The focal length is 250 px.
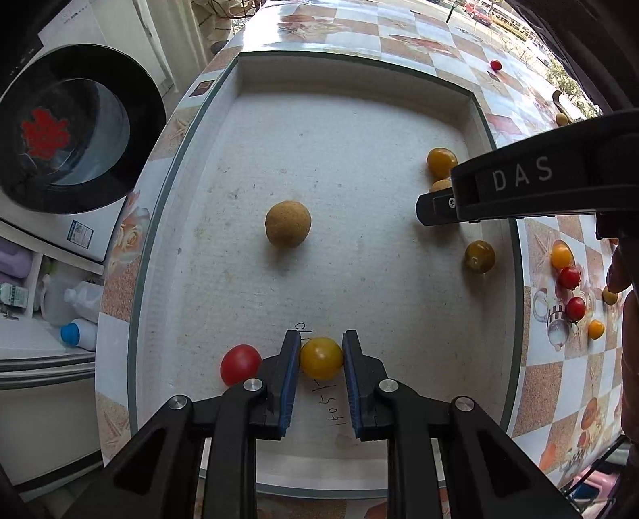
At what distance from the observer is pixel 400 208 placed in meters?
0.151

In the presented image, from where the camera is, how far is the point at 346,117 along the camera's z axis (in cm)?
17.0

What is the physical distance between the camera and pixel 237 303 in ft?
0.432

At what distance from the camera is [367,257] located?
14.1cm

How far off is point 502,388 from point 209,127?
0.254 metres

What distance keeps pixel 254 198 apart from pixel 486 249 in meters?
0.148

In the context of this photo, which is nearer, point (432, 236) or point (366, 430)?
point (366, 430)

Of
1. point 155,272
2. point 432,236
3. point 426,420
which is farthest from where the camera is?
point 432,236

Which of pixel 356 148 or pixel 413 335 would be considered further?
pixel 356 148

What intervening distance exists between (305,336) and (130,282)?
0.127 metres

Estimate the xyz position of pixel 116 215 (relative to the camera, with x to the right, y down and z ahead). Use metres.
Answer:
(-0.739, -0.173, 0.675)

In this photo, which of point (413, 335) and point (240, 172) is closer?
point (413, 335)

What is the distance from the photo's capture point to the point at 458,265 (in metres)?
0.143

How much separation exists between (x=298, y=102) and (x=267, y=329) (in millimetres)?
172

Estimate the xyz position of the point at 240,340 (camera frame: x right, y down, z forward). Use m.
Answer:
(-0.043, 0.044, 0.126)

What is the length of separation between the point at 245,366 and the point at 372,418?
6.8 cm

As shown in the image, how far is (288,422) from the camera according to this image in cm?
6.5

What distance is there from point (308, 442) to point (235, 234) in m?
0.129

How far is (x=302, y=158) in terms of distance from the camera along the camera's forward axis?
0.158 m

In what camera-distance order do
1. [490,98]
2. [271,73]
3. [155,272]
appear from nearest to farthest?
[155,272] → [271,73] → [490,98]

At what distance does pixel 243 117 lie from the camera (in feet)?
0.554

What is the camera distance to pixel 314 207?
0.484 feet

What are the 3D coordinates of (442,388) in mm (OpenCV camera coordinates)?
(76, 77, 123)
